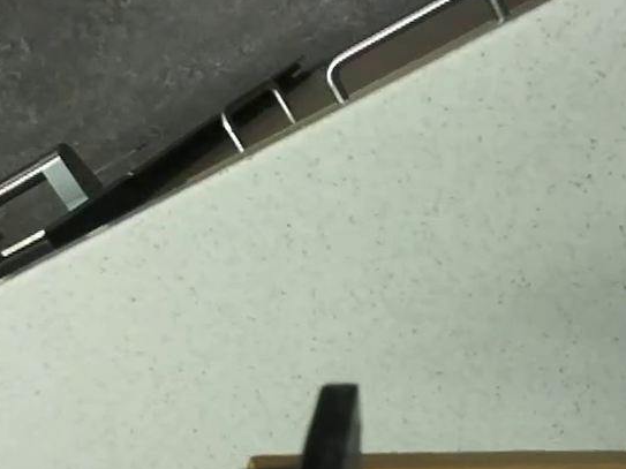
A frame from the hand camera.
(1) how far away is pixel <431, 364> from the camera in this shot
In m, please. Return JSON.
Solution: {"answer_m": 0.401}
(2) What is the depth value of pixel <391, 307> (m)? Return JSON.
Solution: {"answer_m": 0.394}
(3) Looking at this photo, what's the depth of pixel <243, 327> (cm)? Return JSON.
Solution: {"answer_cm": 42.7}
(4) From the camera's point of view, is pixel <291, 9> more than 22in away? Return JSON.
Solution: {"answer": true}
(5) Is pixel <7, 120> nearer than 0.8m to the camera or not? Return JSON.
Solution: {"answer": false}
